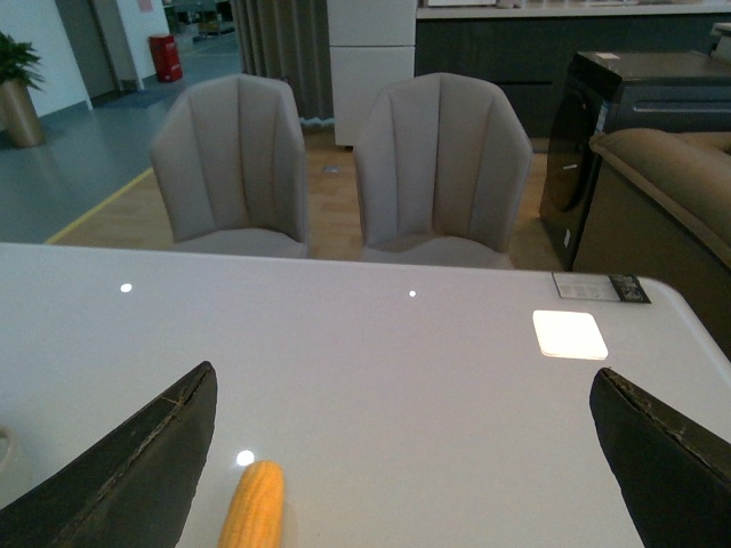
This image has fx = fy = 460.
1. Estimate the distance that separates the surface at <24, 400> and the surface at <612, 425>.
About 26.2 inches
2. From the camera, how far is the surface at <501, 361>?
About 23.8 inches
3. Quick one: how much further out is the surface at <441, 438> than the surface at <612, 425>?
About 16.0 inches
4. For the log: distance between the surface at <501, 361> and the surface at <657, 528>?
About 21.4 inches
